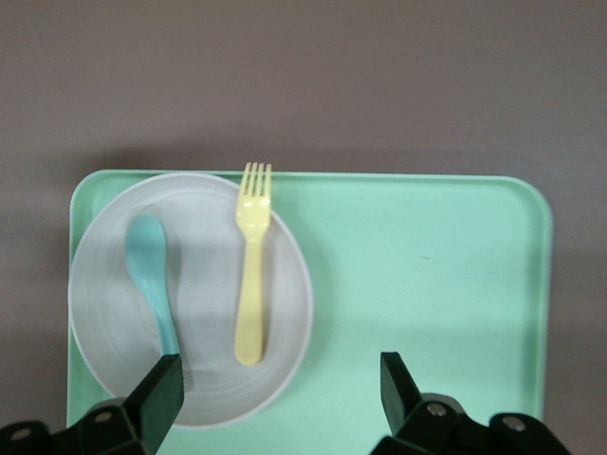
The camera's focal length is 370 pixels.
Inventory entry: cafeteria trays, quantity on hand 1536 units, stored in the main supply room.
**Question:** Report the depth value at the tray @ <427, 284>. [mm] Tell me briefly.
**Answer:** Depth: 284 millimeters.

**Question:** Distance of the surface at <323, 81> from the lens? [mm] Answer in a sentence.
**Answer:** The camera is 293 millimeters from the surface at <323, 81>.

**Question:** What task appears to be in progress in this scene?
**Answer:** A gripper appears to be handling tableware, possibly arranging or clearing utensils on a plate.

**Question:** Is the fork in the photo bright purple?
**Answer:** No, it is pale yellow.

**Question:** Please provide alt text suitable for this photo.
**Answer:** A blue spoon and a yellow fork rest on a pale plate set on a mint-green tray, with black gripper fingers in the foreground.

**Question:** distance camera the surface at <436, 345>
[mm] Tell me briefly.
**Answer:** Roughly 283 millimeters.

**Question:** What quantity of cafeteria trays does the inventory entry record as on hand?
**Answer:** 1536 units

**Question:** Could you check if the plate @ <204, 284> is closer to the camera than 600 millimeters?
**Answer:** Yes

